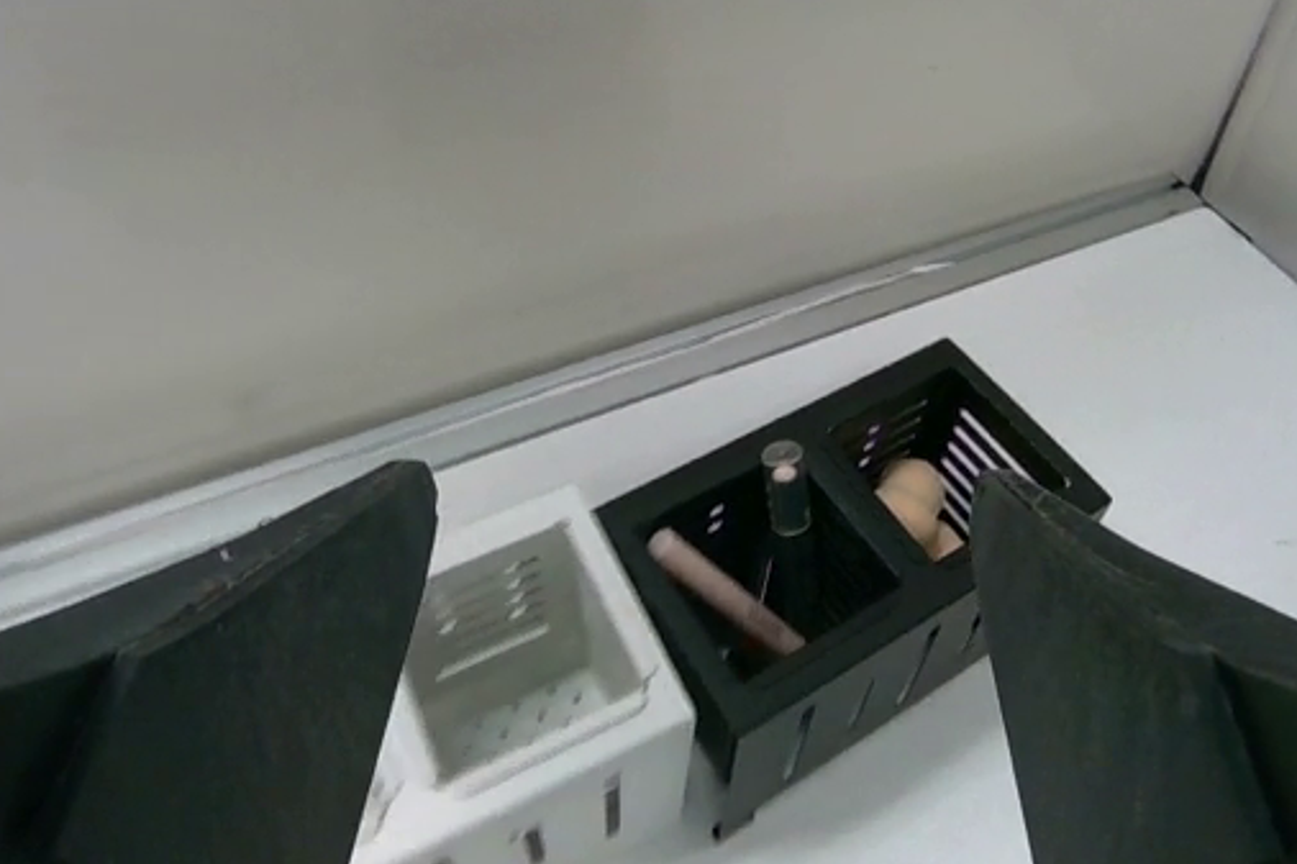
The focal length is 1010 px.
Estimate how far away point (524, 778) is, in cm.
32.5
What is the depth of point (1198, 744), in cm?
7.6
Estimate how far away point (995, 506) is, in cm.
13.6
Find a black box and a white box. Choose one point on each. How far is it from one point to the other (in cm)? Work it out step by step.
Black box: at (893, 624), depth ≈ 37.0 cm
White box: at (598, 721), depth ≈ 33.7 cm
Difference in the image plane ≈ 10.7 cm
Depth difference = 37.0 - 33.7 = 3.3 cm
Straight-line distance = √(difference in the image plane² + depth difference²) = √(10.7² + 3.3²) = 11.2 cm
